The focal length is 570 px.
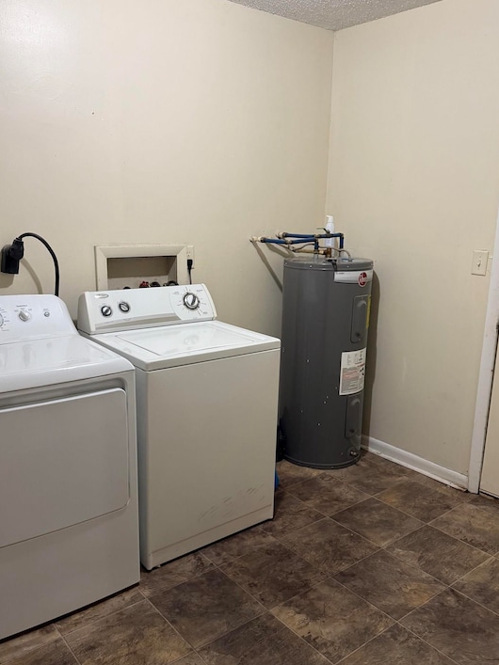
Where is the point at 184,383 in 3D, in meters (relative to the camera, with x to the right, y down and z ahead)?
(-0.24, 0.19, 2.07)

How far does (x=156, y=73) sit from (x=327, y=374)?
5.32ft

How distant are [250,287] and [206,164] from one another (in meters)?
0.68

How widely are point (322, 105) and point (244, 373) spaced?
1.76 m

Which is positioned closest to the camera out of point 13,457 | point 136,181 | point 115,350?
point 13,457

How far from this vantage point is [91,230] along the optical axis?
96.8 inches

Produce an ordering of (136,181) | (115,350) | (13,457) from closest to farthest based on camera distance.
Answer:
(13,457), (115,350), (136,181)

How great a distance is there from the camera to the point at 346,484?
285 centimetres

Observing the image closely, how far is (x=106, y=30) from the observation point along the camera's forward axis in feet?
7.78

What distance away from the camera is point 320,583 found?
207 cm

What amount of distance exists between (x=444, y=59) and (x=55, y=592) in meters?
2.76

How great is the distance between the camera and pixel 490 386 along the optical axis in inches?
105

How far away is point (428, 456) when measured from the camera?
9.74ft

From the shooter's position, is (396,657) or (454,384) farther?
(454,384)

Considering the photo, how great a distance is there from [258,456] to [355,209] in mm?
1554

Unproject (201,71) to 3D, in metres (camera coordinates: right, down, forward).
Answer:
(-0.22, -1.22, 2.69)

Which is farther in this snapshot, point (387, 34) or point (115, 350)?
point (387, 34)

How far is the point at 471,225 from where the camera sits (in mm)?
2660

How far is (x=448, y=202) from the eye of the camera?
8.99 ft

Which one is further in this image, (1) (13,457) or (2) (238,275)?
(2) (238,275)

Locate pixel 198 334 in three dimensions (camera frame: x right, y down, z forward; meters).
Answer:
(-0.22, 0.01, 2.43)

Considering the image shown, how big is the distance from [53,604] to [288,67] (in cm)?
270

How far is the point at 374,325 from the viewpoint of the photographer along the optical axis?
3.16 m
